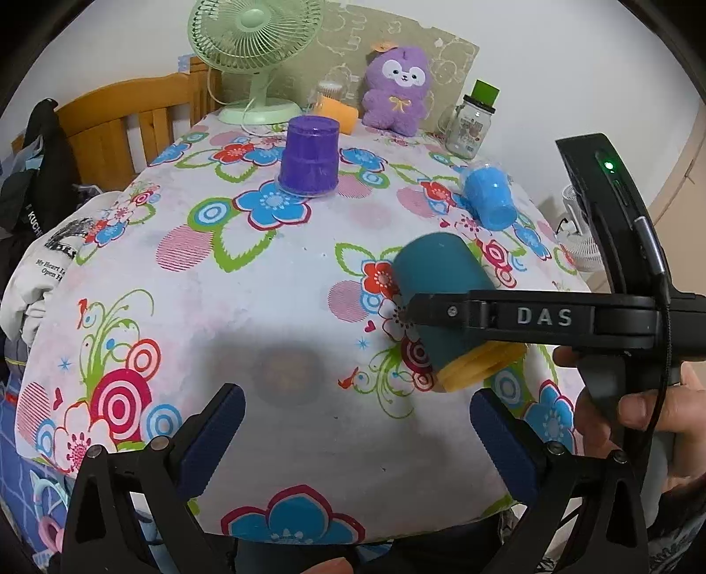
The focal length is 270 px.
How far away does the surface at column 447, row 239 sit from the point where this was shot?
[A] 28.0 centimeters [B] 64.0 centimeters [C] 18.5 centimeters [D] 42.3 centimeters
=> C
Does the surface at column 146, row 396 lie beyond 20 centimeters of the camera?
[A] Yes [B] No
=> B
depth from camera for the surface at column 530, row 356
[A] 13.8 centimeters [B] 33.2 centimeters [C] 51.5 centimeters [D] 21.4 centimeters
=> D
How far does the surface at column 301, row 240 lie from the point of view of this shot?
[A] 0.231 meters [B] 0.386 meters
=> A
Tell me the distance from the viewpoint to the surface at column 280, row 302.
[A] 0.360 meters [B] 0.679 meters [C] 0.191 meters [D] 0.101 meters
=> C
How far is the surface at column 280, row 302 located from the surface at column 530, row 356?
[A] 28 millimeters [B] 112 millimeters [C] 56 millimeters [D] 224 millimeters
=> D
